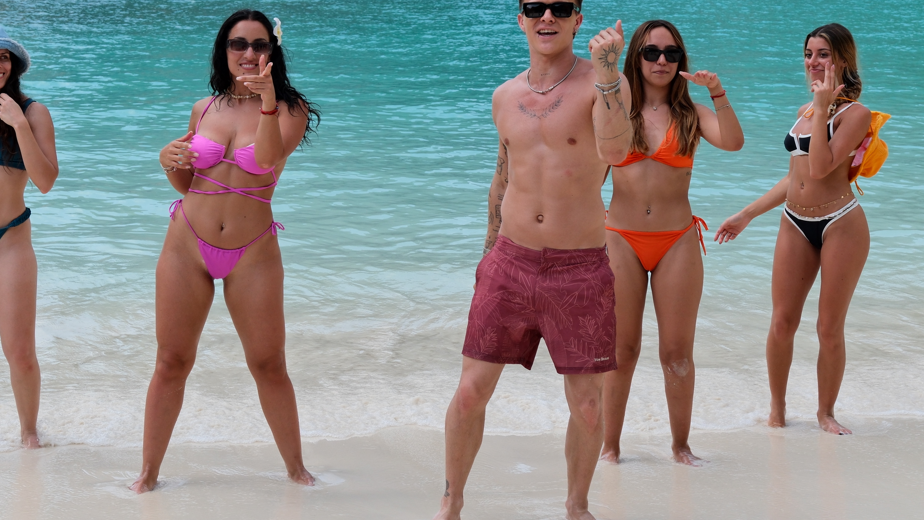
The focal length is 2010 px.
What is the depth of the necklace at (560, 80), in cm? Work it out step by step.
Opposite edges: (525, 73), (579, 61)
True span ≈ 17.0 cm
Span in the image = √((579 − 525)² + (73 − 61)²) = 55 px
Distance = focal length × true span ÷ span in the image = 2010 × 17.0 ÷ 55 = 621.3 cm
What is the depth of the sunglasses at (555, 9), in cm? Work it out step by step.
Opposite edges: (521, 10), (576, 9)
True span ≈ 16.6 cm
Span in the image = √((576 − 521)² + (10 − 9)²) = 55 px
Distance = focal length × true span ÷ span in the image = 2010 × 16.6 ÷ 55 = 606.7 cm
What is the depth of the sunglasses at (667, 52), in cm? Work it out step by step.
Opposite edges: (641, 53), (683, 54)
True span ≈ 15.2 cm
Span in the image = √((683 − 641)² + (54 − 53)²) = 42 px
Distance = focal length × true span ÷ span in the image = 2010 × 15.2 ÷ 42 = 727.4 cm
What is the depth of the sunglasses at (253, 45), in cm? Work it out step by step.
Opposite edges: (226, 43), (272, 47)
True span ≈ 15.4 cm
Span in the image = √((272 − 226)² + (47 − 43)²) = 46 px
Distance = focal length × true span ÷ span in the image = 2010 × 15.4 ÷ 46 = 672.9 cm
